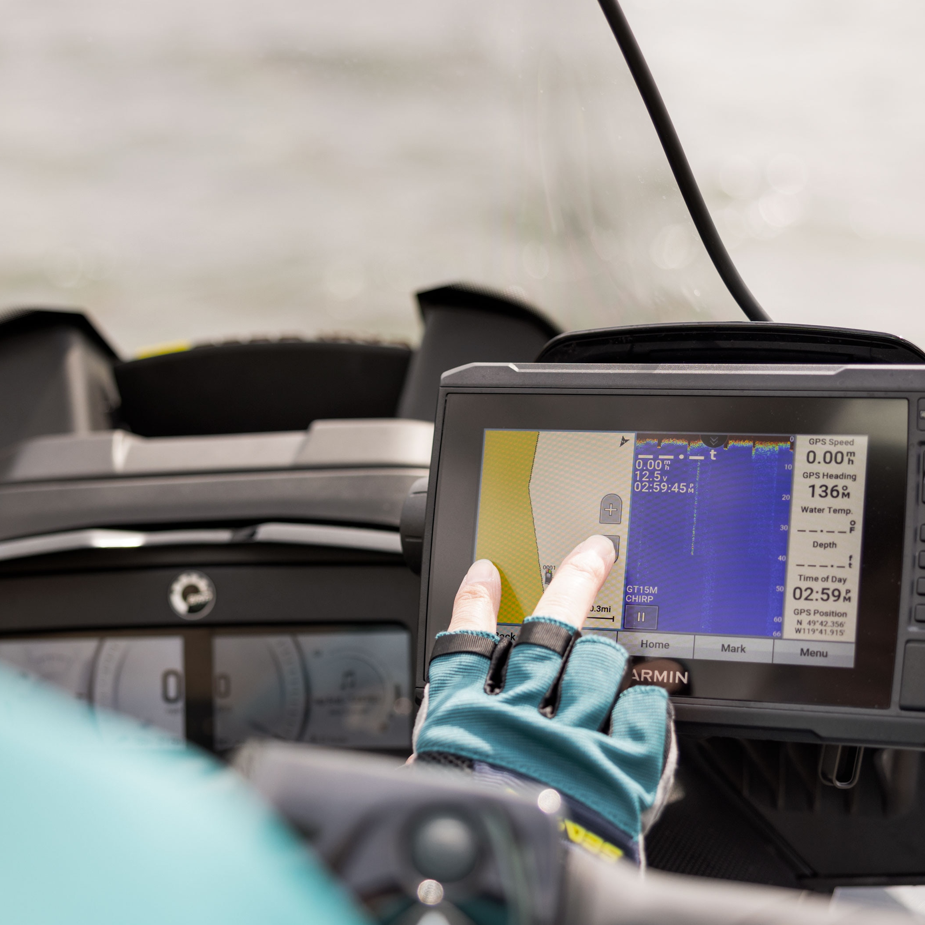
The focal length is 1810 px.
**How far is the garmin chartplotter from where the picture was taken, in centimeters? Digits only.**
85.3

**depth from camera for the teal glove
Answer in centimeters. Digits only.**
74.6

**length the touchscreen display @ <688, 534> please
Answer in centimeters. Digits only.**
18.4

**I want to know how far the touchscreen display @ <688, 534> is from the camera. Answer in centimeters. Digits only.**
85.8

